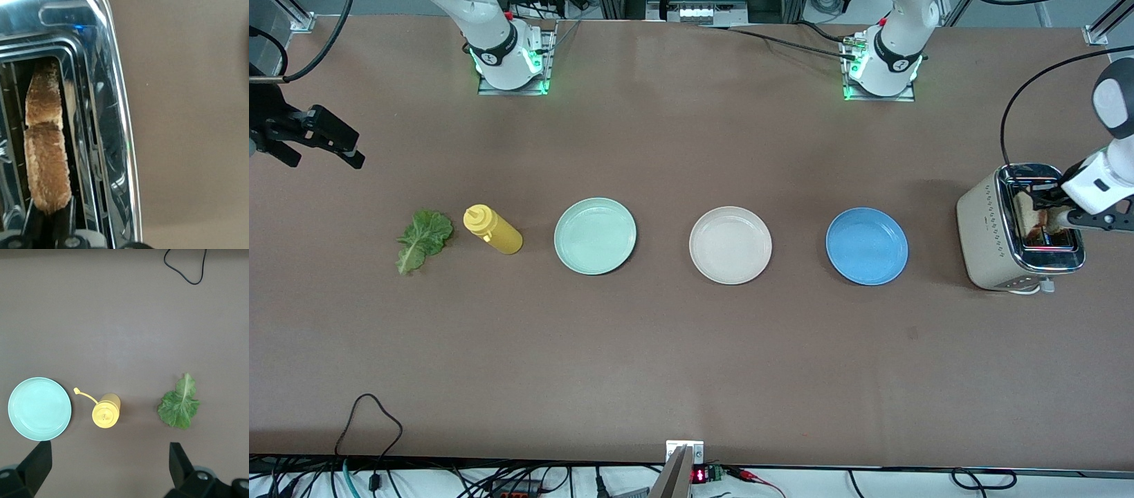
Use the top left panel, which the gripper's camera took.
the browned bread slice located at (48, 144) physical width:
0.018m
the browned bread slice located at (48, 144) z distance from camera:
0.154m
